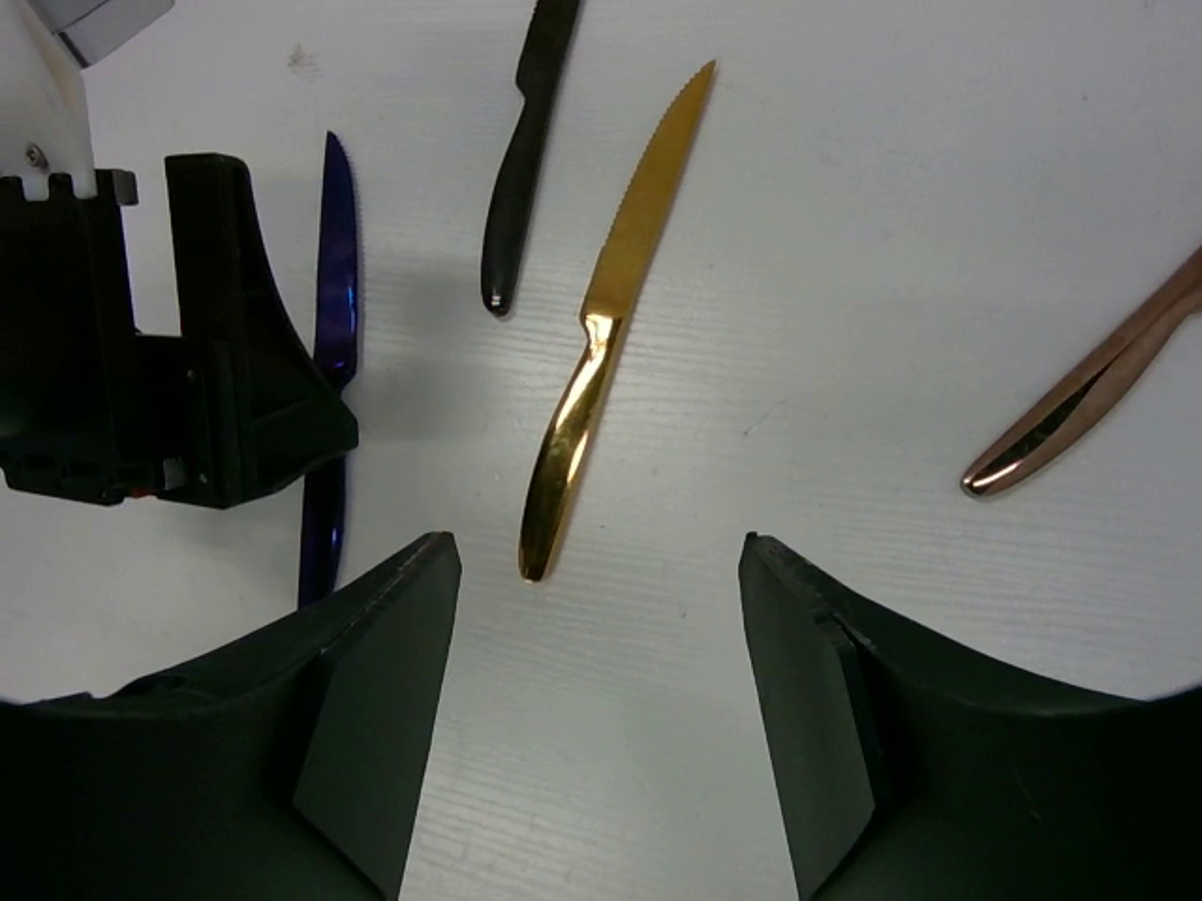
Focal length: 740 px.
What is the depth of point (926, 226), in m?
0.266
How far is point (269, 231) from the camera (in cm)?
33.0
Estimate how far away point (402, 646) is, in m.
0.112
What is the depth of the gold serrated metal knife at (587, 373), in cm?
29.1
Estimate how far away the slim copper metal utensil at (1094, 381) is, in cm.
22.3
